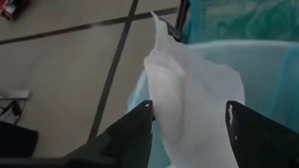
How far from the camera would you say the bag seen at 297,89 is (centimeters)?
18.0 cm
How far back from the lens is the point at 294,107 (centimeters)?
19.2 cm
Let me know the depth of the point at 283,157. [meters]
0.061 m
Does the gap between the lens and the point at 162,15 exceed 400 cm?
nope
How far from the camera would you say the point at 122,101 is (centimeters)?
175.2 cm
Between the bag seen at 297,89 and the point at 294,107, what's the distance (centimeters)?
2.0 cm
